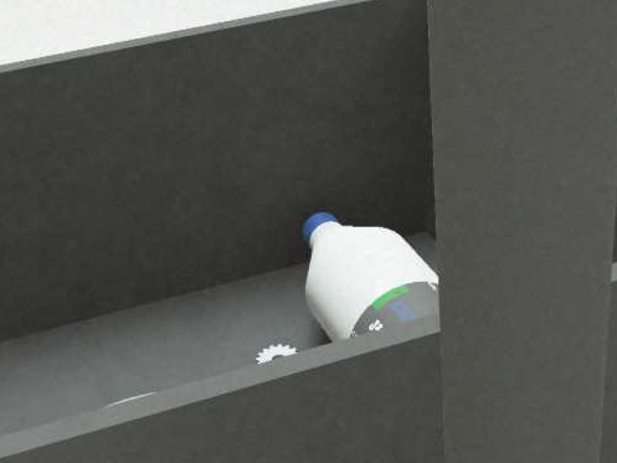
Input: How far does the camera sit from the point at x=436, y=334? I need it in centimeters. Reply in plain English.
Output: The range from the camera to the point at x=436, y=334 is 53.5 centimetres.
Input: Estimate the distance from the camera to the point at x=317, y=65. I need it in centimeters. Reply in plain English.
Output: The point at x=317, y=65 appears at a camera distance of 89.4 centimetres.
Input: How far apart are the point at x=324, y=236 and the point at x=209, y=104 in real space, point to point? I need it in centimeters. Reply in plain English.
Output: The straight-line distance between the point at x=324, y=236 and the point at x=209, y=104 is 13.1 centimetres.
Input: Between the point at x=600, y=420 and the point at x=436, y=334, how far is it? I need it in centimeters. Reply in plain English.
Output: The distance from the point at x=436, y=334 to the point at x=600, y=420 is 14.9 centimetres.
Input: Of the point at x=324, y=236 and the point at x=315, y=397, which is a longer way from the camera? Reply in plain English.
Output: Given the point at x=324, y=236 and the point at x=315, y=397, the farther one from the lens is the point at x=324, y=236.
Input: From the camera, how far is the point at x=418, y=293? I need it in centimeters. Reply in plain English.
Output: Looking through the camera, the point at x=418, y=293 is about 78.4 centimetres away.
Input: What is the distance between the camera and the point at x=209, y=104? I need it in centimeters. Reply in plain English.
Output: The camera sees the point at x=209, y=104 at a depth of 87.5 centimetres.
